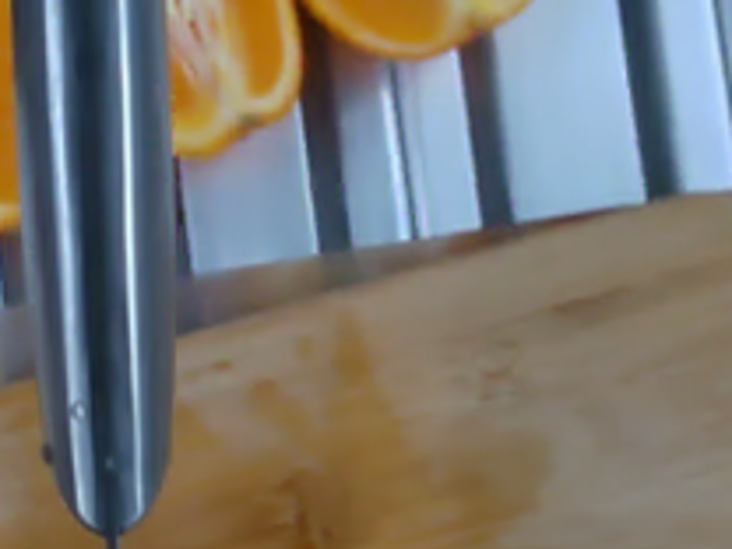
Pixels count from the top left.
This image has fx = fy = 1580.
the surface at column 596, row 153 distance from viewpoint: 401 mm
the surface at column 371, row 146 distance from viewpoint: 397 mm
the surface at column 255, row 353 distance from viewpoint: 374 mm
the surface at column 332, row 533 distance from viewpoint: 371 mm
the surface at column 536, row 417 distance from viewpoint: 377 mm
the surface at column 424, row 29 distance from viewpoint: 372 mm
